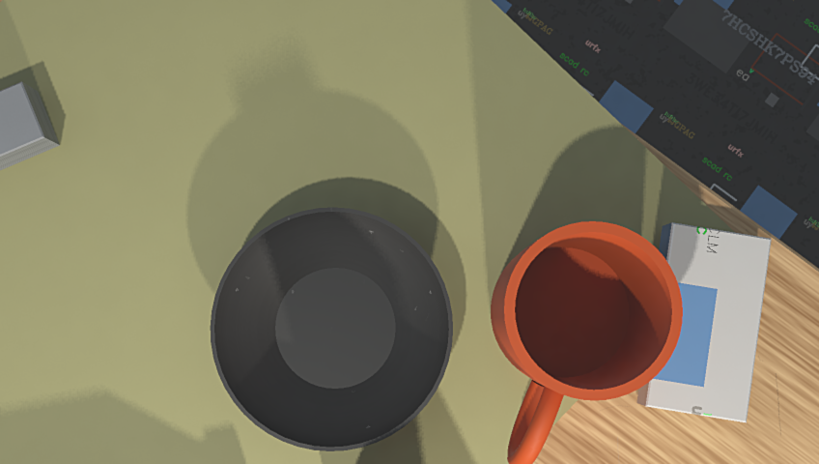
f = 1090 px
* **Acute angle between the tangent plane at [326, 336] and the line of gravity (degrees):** 90°
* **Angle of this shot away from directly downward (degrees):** 5°
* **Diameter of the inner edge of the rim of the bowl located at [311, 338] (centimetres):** 12cm
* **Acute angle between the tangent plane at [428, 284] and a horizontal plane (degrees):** 50°
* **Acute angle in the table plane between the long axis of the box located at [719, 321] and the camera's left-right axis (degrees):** 81°
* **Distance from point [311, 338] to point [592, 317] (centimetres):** 15cm
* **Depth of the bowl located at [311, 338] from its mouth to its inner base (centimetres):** 3cm
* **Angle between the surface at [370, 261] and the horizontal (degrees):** 41°
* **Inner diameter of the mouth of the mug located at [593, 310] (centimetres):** 7cm
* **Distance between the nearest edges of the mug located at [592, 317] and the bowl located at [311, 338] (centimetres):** 2cm
